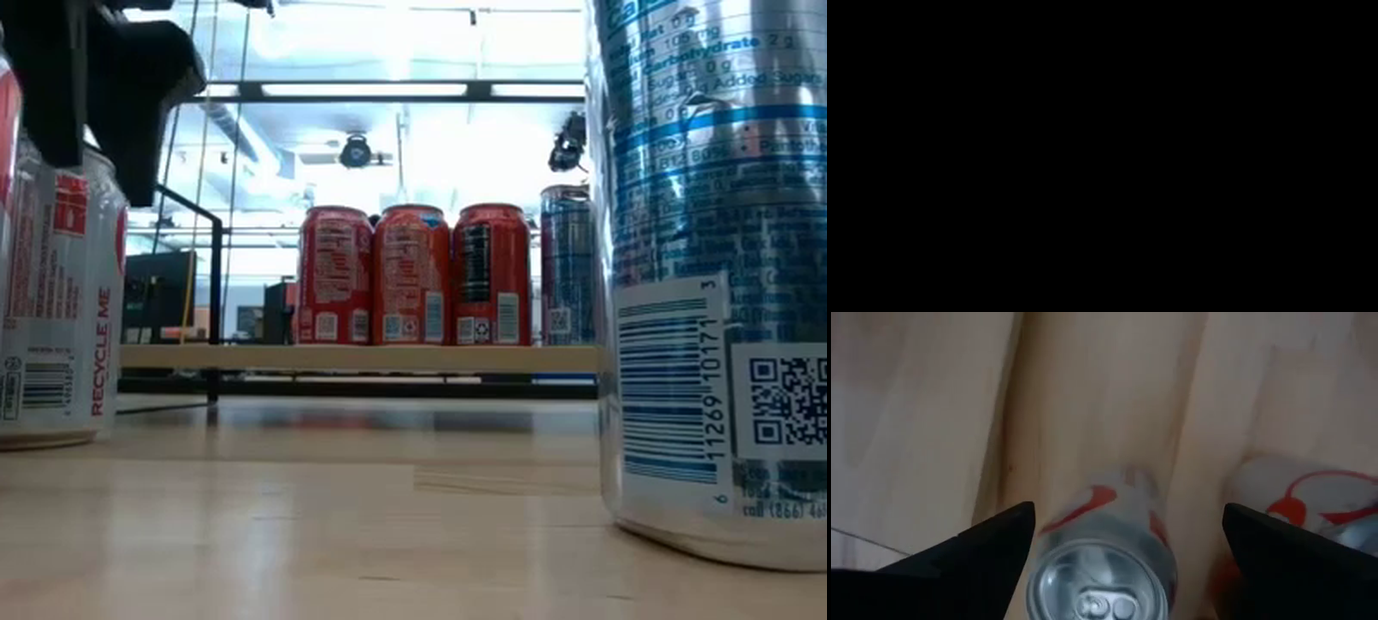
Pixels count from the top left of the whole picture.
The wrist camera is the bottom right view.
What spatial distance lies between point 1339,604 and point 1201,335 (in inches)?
7.20

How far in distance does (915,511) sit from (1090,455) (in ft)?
0.43

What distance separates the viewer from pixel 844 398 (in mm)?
185

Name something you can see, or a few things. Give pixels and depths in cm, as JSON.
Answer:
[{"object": "red-and-silver can", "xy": [1102, 570], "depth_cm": 10.5}]

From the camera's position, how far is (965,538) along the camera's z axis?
73 millimetres

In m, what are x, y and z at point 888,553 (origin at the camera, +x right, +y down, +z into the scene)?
(-0.205, 0.080, 0.257)

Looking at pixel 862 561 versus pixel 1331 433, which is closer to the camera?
pixel 1331 433

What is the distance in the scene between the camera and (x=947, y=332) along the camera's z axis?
16.9cm

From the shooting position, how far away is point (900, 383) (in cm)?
17.8

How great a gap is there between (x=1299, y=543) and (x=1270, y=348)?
0.17 meters

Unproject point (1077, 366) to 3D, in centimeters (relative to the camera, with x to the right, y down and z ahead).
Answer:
(-2.2, -7.7, 20.7)

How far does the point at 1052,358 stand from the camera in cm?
20.8

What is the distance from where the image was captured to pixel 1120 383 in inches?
8.13

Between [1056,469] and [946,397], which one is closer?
[946,397]

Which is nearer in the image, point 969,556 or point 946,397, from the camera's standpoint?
point 969,556

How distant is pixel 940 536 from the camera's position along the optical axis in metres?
0.20

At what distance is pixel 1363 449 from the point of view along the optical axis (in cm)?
19.8

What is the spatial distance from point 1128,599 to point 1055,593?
0.03m
